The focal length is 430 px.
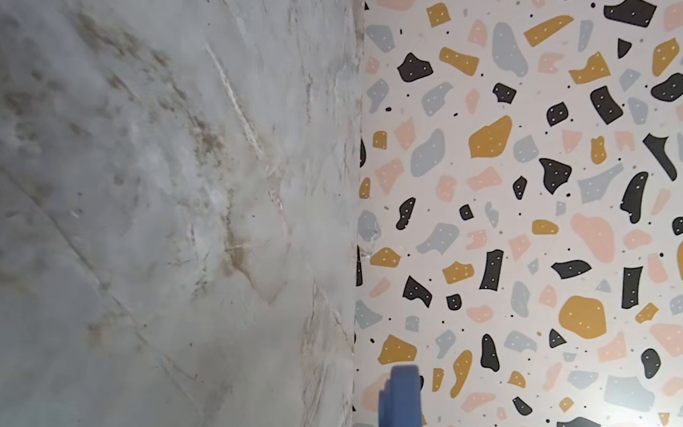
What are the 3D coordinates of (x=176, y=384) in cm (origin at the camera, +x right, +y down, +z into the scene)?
(-7.5, 7.6, 20.7)

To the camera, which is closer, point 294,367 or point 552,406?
point 294,367

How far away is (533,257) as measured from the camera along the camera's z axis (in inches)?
20.97

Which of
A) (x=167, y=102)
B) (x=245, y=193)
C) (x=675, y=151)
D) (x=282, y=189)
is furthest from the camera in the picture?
(x=675, y=151)

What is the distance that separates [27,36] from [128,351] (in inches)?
4.02

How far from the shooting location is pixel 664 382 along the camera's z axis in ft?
1.594

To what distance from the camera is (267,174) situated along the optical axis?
0.965 ft

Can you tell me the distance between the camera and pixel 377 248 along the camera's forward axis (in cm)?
58.3

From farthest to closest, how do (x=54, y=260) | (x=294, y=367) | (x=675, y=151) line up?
(x=675, y=151)
(x=294, y=367)
(x=54, y=260)

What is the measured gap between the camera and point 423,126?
571 mm

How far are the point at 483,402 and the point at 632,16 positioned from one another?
490mm

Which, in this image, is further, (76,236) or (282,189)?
(282,189)

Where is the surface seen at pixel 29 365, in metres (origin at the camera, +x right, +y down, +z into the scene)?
(-0.093, 0.045, 0.144)

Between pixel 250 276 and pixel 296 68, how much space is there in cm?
14.9

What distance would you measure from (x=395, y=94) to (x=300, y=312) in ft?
1.094

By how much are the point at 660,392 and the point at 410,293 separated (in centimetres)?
36.1

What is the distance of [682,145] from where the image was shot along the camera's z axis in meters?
0.493

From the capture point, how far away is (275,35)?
0.305 m

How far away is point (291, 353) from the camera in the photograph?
0.330 m

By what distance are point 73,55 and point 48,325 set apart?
8.1 centimetres

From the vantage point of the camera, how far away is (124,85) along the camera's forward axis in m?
0.186

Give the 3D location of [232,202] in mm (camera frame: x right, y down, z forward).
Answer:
(-57, -3, 255)

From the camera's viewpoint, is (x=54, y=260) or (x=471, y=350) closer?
(x=54, y=260)
